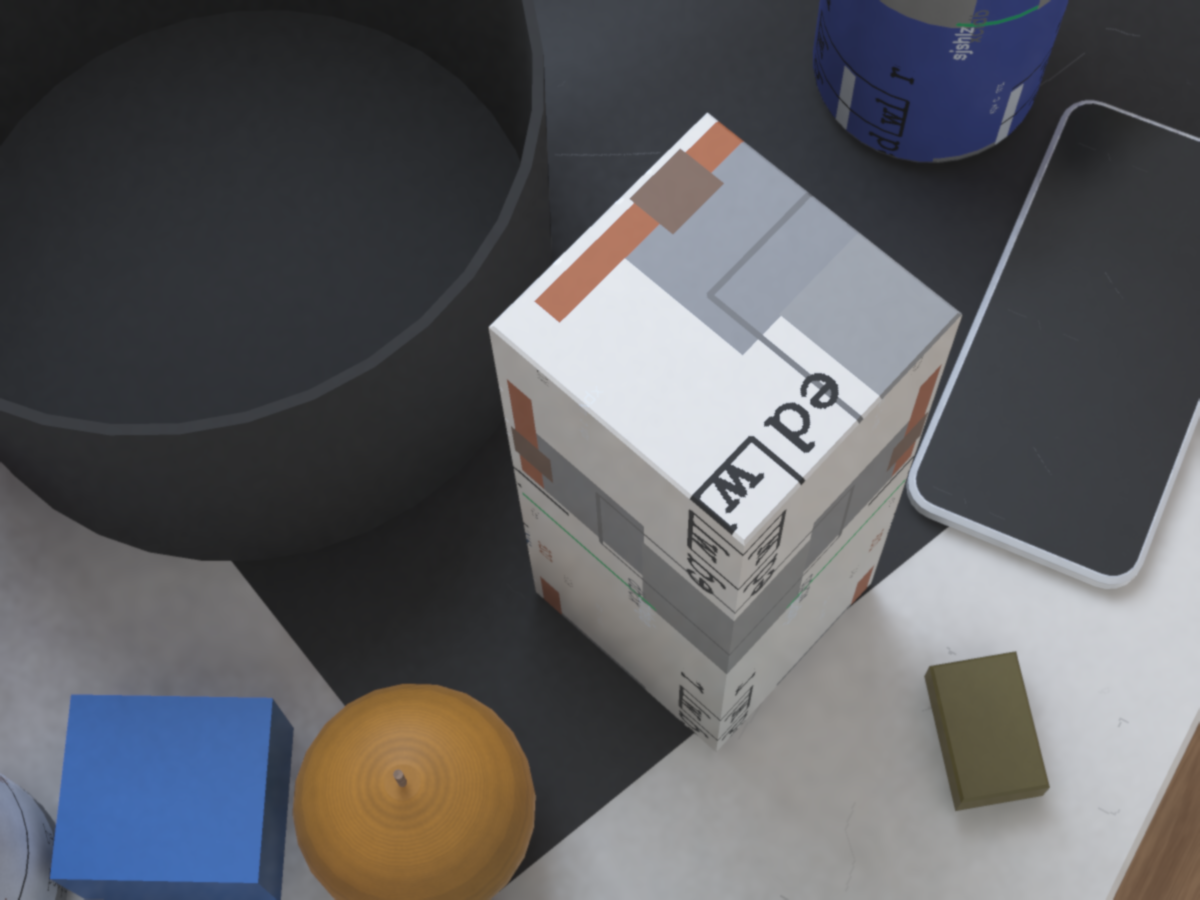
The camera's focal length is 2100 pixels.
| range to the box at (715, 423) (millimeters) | 435 |
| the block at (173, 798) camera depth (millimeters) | 572 |
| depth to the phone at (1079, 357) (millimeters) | 643 |
